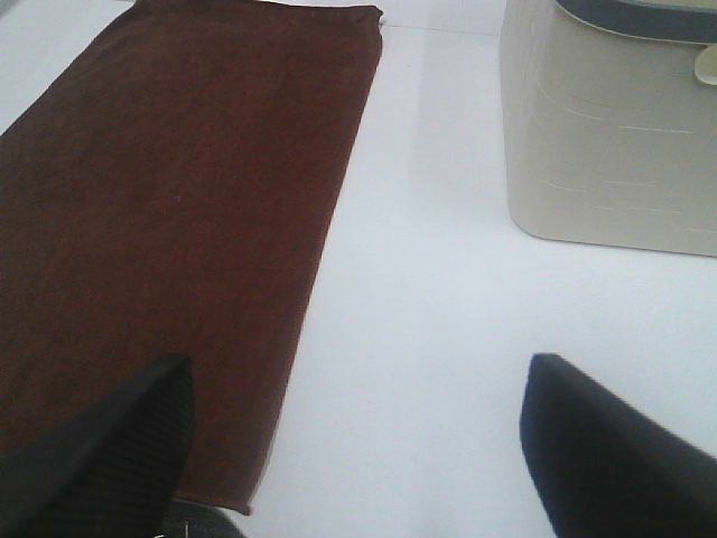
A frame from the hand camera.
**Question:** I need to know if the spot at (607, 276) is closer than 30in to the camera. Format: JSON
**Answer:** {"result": true}

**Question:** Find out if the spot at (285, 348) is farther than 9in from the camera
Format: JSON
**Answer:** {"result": true}

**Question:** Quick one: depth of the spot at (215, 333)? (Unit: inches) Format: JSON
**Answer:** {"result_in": 15.7}

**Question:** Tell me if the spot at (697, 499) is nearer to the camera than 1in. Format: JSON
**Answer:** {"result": false}

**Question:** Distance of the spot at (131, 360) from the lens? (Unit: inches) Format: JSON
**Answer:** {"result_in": 15.2}

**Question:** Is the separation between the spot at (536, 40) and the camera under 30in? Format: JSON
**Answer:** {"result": true}

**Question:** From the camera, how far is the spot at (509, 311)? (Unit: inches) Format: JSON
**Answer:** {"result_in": 16.5}

